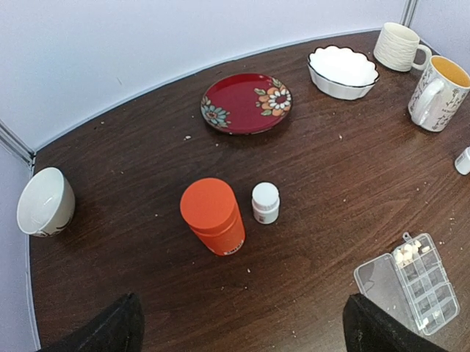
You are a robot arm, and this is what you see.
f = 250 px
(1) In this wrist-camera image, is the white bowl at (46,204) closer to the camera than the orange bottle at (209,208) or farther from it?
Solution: farther
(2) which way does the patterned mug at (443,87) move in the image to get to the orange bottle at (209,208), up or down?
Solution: down
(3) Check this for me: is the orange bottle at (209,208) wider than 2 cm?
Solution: yes
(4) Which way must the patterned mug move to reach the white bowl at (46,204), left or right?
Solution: left
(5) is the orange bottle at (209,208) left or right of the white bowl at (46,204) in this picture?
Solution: right
